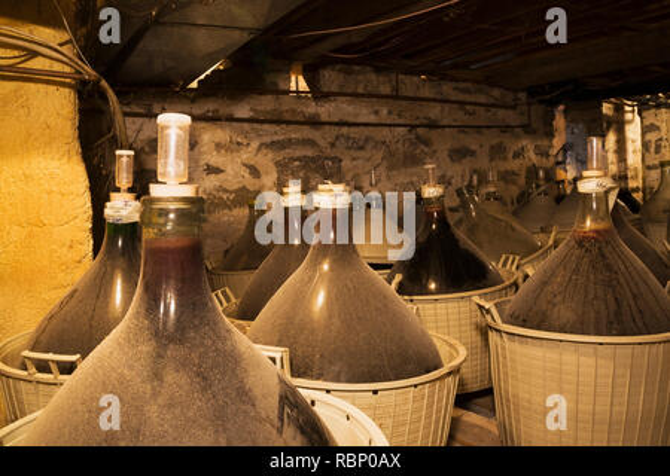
The clear plastic cap at [173, 148] is roughly 41 millimetres across.
The overall length of the clear plastic cap at [173, 148] works out to 95 millimetres.
The z-distance from the camera to the clear plastic cap at [173, 148] is 1084 millimetres.
Measured from the camera, the farther of the wicker basket at [398, 397] and the plastic basket crate at [344, 421] is the wicker basket.
In camera coordinates, the dusty bottle at [174, 359] has a depth of 1061 millimetres.
Along its longest axis, the wicker basket at [398, 397] measures 377 millimetres.
